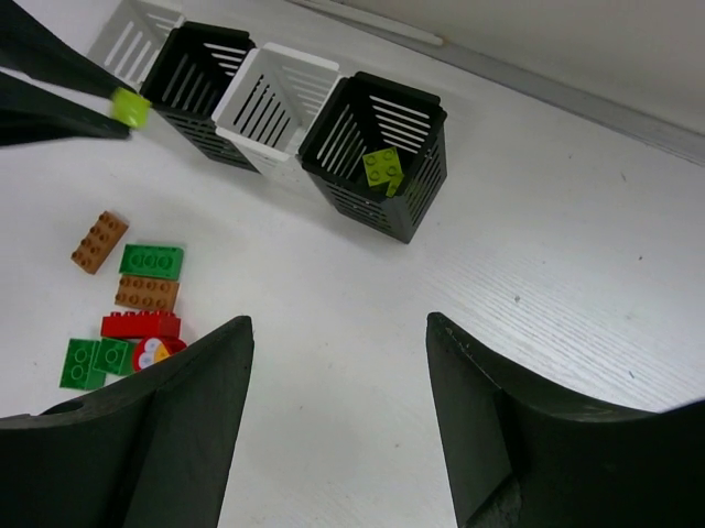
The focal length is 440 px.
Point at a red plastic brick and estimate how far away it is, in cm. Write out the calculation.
Position in the image: (130, 325)
Edges: (101, 325), (180, 325)
Apparent size = 180 - 101 = 79 px
Actual size ≈ 7.1 cm
Depth = focal length · actual size / apparent size = 440 · 7.1 / 79 = 39.5 cm
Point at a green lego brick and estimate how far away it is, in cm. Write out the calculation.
Position in the image: (143, 261)
Edges: (149, 276), (153, 246)
Apparent size = √((153 - 149)² + (276 - 246)²) = 30 px
Actual size ≈ 3.0 cm
Depth = focal length · actual size / apparent size = 440 · 3.0 / 30 = 44.0 cm
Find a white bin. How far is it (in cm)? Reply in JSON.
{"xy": [126, 48], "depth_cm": 42.0}
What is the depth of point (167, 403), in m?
0.081
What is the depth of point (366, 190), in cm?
29.6
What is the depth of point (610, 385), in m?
0.325
